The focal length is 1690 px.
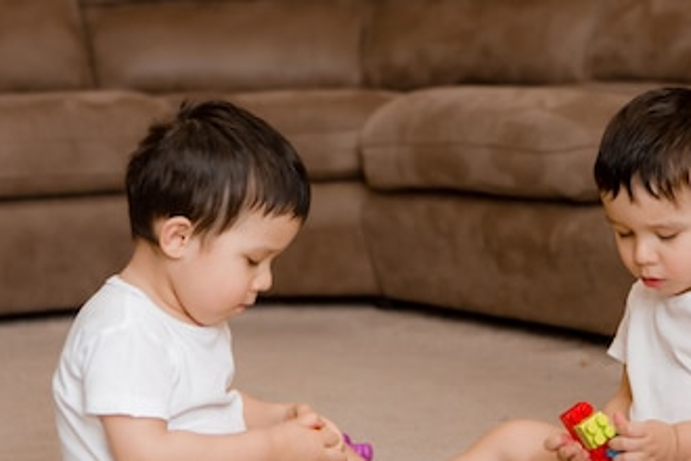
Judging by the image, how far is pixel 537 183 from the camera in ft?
11.2

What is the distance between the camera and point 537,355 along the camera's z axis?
336cm

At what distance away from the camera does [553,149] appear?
11.1ft

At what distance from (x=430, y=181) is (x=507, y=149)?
30 centimetres

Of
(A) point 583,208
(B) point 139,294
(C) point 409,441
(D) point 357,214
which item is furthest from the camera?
(D) point 357,214

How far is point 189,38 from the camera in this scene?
4551mm

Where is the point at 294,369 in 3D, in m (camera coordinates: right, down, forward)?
(-0.10, 0.27, 3.24)

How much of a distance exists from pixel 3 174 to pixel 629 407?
6.64 feet

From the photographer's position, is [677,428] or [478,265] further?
[478,265]

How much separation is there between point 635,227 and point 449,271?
70.2 inches

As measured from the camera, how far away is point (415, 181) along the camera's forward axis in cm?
379

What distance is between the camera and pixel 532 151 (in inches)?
134

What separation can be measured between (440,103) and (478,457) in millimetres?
1707

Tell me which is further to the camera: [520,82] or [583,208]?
[520,82]

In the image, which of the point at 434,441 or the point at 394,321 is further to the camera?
the point at 394,321

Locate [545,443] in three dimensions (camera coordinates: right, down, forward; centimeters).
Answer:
(25, 26, 209)

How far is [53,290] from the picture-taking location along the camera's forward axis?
3.89m

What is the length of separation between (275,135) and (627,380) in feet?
1.94

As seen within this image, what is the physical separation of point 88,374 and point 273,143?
12.6 inches

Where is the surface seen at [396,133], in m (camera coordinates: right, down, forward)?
(0.12, -0.22, 3.84)

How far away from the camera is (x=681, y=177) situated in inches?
76.5

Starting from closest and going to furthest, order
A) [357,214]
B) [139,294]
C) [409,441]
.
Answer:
[139,294]
[409,441]
[357,214]

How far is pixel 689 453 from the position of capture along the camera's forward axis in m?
1.93
